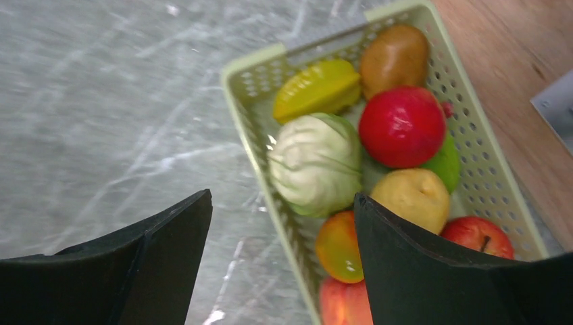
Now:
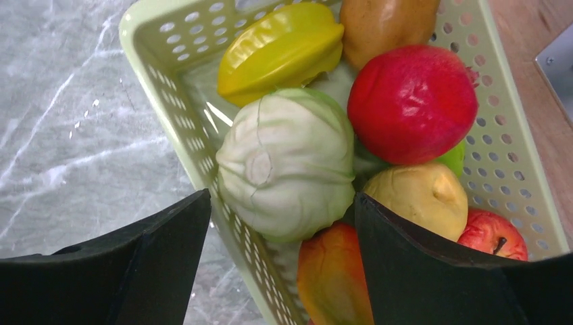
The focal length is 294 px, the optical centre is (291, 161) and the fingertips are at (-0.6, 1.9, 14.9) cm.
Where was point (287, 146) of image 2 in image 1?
[310, 144]
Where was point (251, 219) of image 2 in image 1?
[286, 192]
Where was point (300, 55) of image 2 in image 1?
[327, 92]
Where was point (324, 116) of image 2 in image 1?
[337, 129]
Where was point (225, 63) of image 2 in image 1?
[278, 97]
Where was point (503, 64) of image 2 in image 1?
[474, 100]
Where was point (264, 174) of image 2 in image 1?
[295, 159]
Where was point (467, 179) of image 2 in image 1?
[467, 194]
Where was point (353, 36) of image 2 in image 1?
[366, 81]
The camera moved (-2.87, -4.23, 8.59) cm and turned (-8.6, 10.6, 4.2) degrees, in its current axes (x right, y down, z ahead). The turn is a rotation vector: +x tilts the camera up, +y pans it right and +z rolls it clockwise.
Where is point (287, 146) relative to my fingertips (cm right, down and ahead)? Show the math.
In image 1: (310, 144)
Lens distortion: small
Corrected for the turn = (310, 144) rotated by (8.6, -10.6, -4.2) degrees = (252, 99)
Parallax in y = 99 - 146 = -47 px
Pixels from centre = 99 - 161 = -62 px
Depth = (focal length · move down - pixels from centre · move ahead) / parallax = (294 · (-4.23) - (-62) · 8.59) / (-47) = (-1243.62 - (-532.58)) / (-47) = -711.04 / (-47) = 15.1 cm
Right of the camera = (x - centre x) · depth / focal length = (287 - 291) · 15.1 / 294 = -0.2 cm
Down from the camera = (y - centre y) · depth / focal length = (146 - 161) · 15.1 / 294 = -0.8 cm
From the fingertips = (right, down, depth) - fingertips = (-0.2, -0.8, 15.1) - (-0.6, 1.9, 14.9) = (0.4, -2.7, 0.2) cm
Is that point where the fingertips would close? no
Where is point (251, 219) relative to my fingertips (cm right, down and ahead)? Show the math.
In image 1: (286, 192)
Lens distortion: small
Corrected for the turn = (286, 192) rotated by (8.6, -10.6, -4.2) degrees = (232, 150)
Parallax in y = 150 - 219 = -69 px
Pixels from centre = 150 - 161 = -11 px
Depth = (focal length · move down - pixels from centre · move ahead) / parallax = (294 · (-4.23) - (-11) · 8.59) / (-69) = (-1243.62 - (-94.49)) / (-69) = -1149.13 / (-69) = 16.7 cm
Right of the camera = (x - centre x) · depth / focal length = (251 - 291) · 16.7 / 294 = -2.3 cm
Down from the camera = (y - centre y) · depth / focal length = (219 - 161) · 16.7 / 294 = 3.3 cm
From the fingertips = (right, down, depth) - fingertips = (-2.3, 3.3, 16.7) - (-0.6, 1.9, 14.9) = (-1.7, 1.4, 1.8) cm
Is that point where the fingertips would close? no
